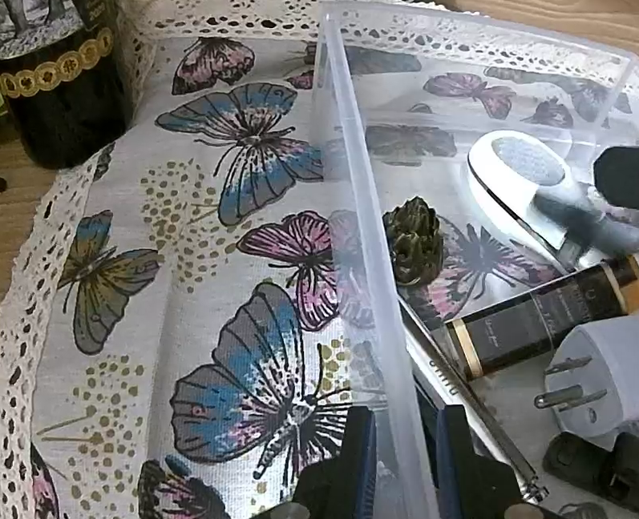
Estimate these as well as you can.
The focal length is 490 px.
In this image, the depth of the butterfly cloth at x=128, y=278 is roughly 0.189 m.
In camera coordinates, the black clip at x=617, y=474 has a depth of 0.125 m.
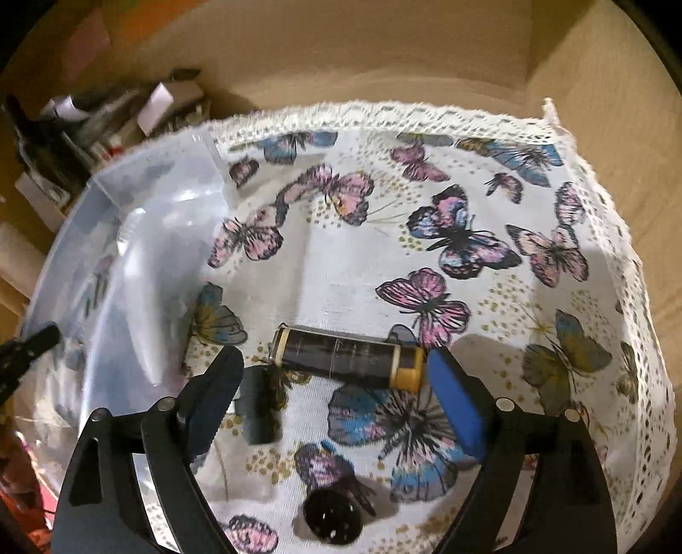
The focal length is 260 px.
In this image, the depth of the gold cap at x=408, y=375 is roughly 0.119 m.
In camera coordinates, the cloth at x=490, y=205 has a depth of 0.169 m.
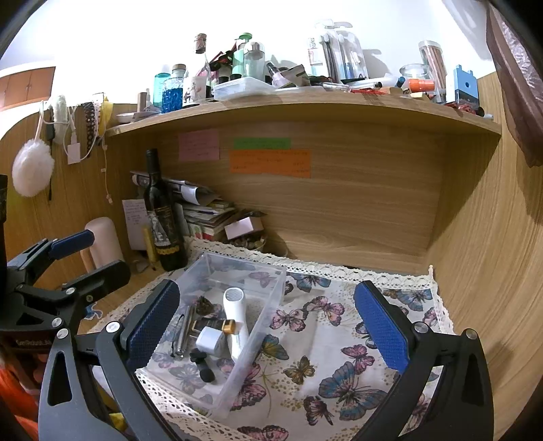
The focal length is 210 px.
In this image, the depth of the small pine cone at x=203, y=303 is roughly 0.338 m.
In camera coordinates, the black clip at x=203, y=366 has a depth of 0.227 m.
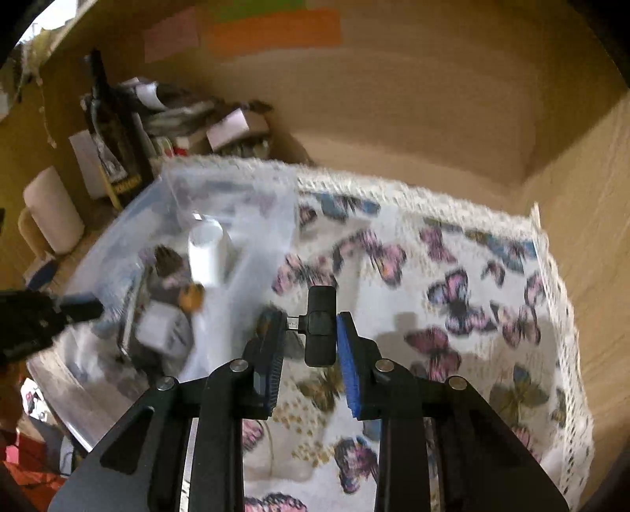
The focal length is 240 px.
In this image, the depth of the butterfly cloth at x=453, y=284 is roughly 0.217 m.
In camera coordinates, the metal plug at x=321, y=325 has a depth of 0.125 m.
